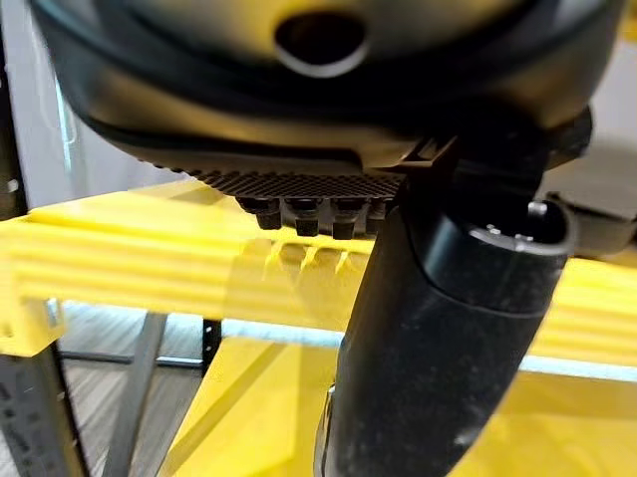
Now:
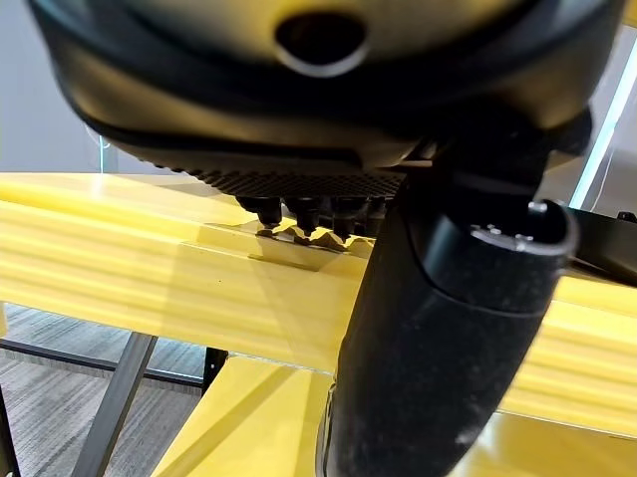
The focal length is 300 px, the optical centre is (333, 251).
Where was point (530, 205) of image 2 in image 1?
on the gripper
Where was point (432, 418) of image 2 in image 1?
on the gripper
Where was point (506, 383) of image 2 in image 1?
on the gripper
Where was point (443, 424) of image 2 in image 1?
on the gripper
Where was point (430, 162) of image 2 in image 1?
on the gripper
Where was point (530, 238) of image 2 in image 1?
on the gripper
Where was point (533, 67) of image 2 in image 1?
on the gripper
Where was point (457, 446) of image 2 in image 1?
on the gripper
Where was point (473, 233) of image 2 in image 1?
on the gripper
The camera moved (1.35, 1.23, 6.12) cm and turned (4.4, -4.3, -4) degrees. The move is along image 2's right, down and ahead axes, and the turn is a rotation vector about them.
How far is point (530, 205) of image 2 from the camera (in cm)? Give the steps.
Same point in image 1: it moves with the camera, so can't triangulate
Depth by eye ≈ 5.9 cm
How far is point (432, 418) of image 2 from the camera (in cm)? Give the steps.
Same point in image 1: it moves with the camera, so can't triangulate
Depth by eye ≈ 6.9 cm
